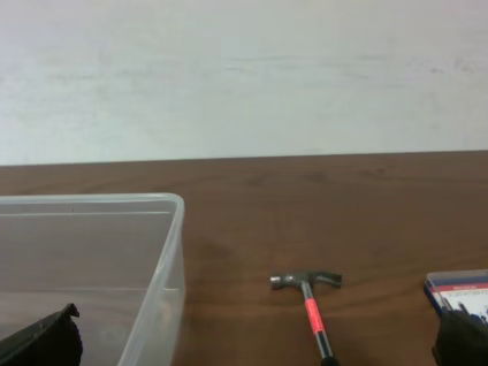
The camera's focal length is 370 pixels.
How far must I push the gripper forward so the fingertips line up with the hammer? I need it in centimetres.

22.0 cm

How much left-right adjustment before the fingers are lined up with the hammer? I need it in centimetres.

right: 4.1 cm

